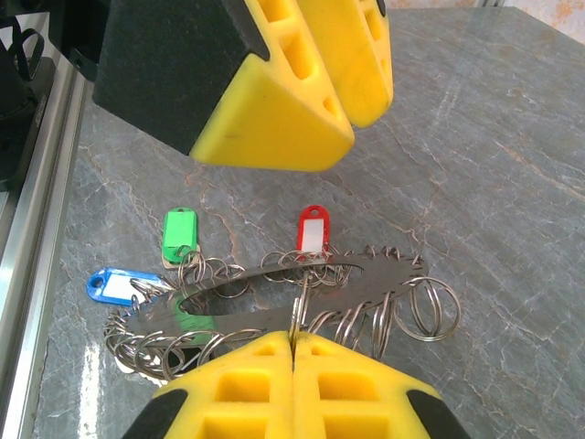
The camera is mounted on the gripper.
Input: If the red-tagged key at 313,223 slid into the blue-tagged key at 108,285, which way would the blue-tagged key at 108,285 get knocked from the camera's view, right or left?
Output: Left
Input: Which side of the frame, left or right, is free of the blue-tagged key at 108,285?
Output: Right
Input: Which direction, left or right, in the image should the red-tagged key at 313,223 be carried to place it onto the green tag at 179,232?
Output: Left
